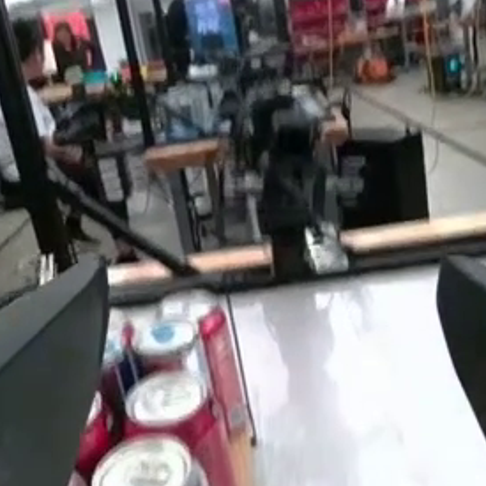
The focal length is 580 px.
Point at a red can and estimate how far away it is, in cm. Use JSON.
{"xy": [195, 306], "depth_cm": 48.8}
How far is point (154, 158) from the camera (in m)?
2.29
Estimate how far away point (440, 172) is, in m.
4.34
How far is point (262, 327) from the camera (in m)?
0.78
